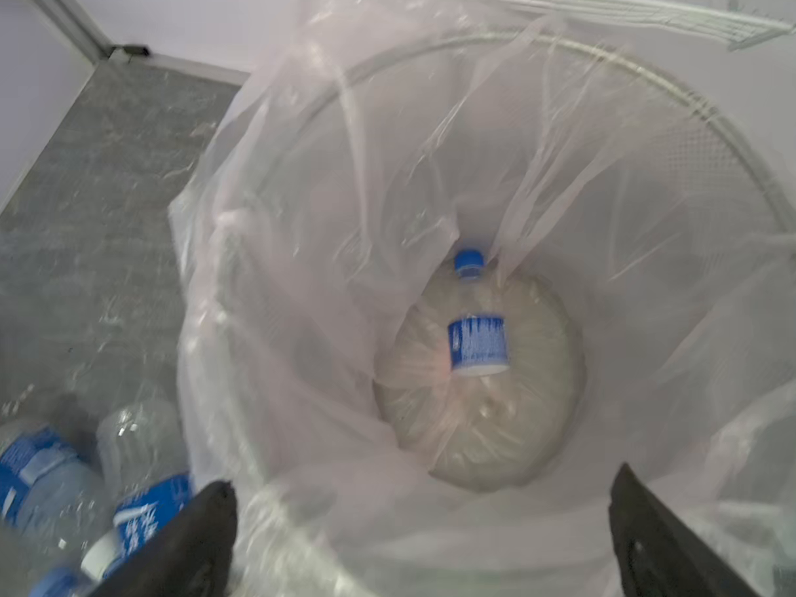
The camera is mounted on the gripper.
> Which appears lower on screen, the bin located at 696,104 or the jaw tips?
In the image, the jaw tips appear lower than the bin located at 696,104.
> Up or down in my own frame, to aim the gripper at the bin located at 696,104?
It's up in the gripper's frame.
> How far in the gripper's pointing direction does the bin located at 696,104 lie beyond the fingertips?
I'd say 16.5 centimetres.
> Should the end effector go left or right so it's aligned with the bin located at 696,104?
Right, as far as I can tell.
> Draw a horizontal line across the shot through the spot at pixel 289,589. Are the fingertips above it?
Yes.
